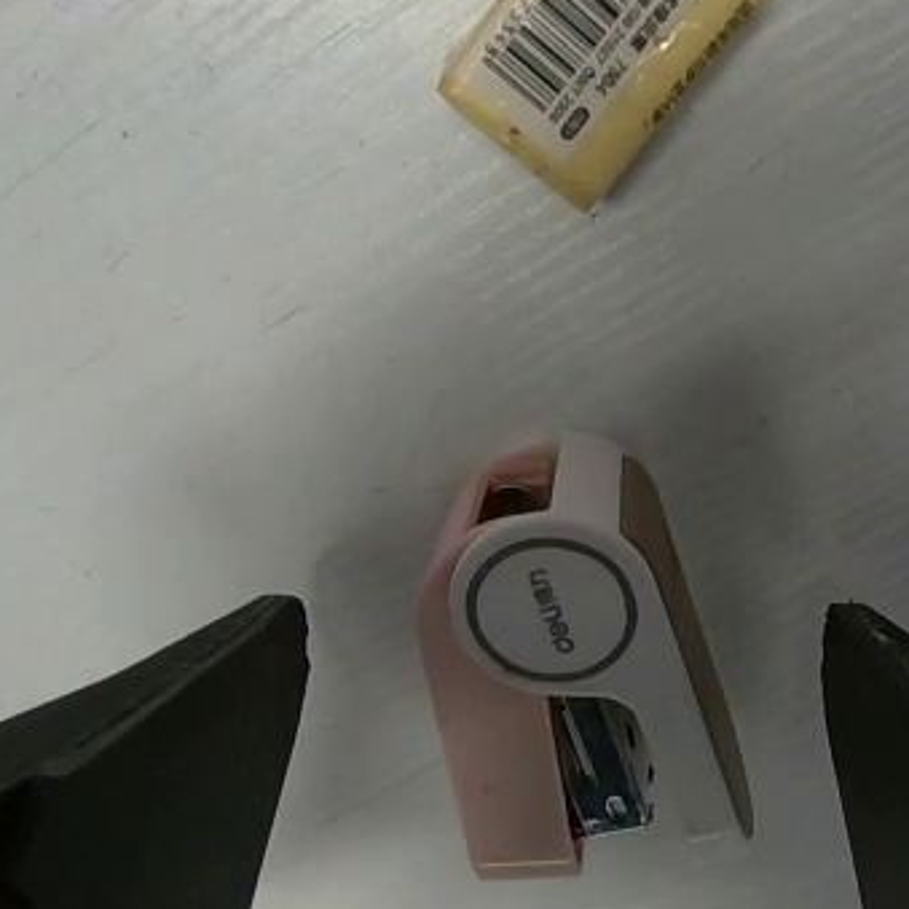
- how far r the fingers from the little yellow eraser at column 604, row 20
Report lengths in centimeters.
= 7.9
